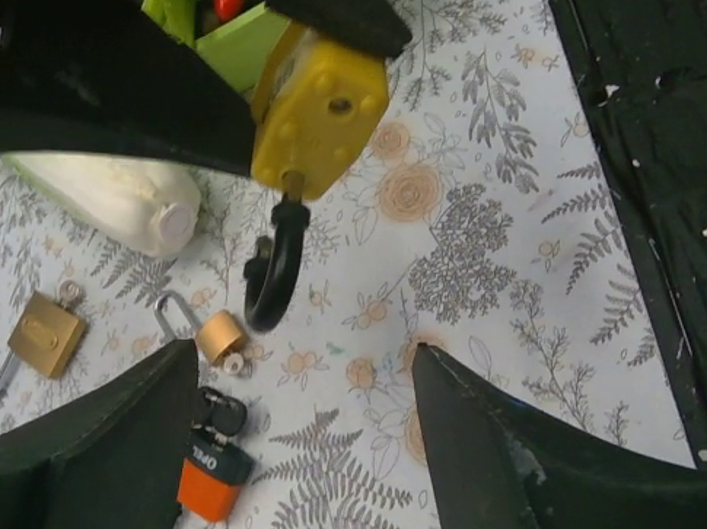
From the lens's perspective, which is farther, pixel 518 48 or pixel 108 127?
pixel 518 48

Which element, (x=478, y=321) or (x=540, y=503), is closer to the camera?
(x=540, y=503)

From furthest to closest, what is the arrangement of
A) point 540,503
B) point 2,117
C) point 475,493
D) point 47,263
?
point 47,263 > point 2,117 > point 475,493 > point 540,503

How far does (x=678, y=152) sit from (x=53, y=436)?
13.00 inches

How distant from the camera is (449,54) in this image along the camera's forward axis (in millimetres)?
385

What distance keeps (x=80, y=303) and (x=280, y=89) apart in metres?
0.360

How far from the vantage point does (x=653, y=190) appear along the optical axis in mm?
314

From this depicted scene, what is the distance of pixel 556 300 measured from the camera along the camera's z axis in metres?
0.311

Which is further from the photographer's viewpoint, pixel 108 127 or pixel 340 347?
pixel 340 347

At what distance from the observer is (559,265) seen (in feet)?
1.038

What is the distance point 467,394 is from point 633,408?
0.213 meters

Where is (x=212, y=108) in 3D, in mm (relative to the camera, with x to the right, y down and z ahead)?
(-44, -48, 176)

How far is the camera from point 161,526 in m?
0.115

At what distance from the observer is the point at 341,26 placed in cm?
13.8

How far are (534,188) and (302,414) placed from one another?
0.621ft

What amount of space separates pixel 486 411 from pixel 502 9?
34.9 cm

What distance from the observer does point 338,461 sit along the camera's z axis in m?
0.325

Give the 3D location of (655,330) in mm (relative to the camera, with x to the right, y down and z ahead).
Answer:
(149, 33, 292)

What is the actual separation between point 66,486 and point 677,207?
0.318 m

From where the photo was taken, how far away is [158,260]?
42.5 centimetres

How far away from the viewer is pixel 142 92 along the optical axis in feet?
0.536

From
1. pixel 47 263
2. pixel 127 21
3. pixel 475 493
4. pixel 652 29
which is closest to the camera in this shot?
pixel 475 493

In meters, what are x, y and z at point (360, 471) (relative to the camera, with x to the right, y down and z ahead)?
(0.004, 0.117, 0.319)
